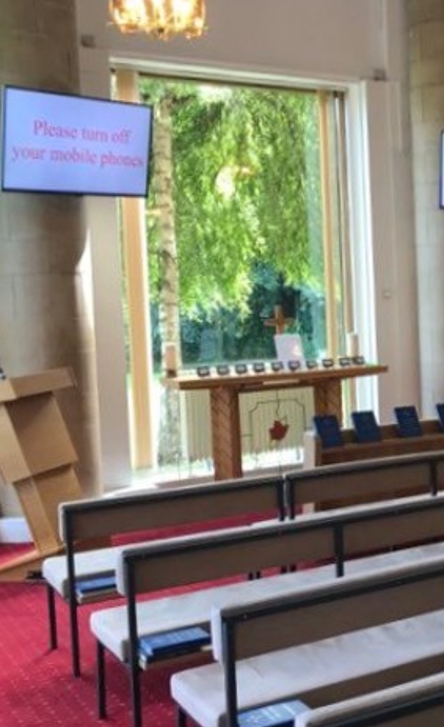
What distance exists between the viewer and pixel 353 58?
6877mm

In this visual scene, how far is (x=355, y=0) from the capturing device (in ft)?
22.5

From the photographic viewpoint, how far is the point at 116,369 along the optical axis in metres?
6.03

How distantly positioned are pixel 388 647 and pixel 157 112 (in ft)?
16.2

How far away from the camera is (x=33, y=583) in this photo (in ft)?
14.2

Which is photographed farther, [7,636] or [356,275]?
[356,275]

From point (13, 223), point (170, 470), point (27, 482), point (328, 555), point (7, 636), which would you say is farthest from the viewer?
point (170, 470)

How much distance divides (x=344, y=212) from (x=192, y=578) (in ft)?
16.5

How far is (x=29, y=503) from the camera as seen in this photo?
4.39m

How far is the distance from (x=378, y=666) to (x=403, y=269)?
523 cm

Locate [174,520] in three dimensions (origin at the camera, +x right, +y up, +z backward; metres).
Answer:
(-0.17, -0.56, -3.10)

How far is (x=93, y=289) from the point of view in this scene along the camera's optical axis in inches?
232

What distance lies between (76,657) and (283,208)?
14.8 feet

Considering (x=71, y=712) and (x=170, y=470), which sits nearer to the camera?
(x=71, y=712)

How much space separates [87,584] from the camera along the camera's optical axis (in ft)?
10.3

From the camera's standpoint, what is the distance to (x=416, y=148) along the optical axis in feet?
22.9

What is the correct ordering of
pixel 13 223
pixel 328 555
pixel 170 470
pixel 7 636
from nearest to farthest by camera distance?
1. pixel 328 555
2. pixel 7 636
3. pixel 13 223
4. pixel 170 470

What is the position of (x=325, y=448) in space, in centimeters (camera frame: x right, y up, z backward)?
(53, -44, -447)

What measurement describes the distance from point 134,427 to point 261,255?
1.70 meters

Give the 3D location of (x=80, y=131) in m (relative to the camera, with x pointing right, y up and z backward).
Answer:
(-0.84, 1.39, -5.23)

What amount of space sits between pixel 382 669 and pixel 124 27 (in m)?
3.29

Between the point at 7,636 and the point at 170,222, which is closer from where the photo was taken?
the point at 7,636

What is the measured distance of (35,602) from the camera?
406 centimetres
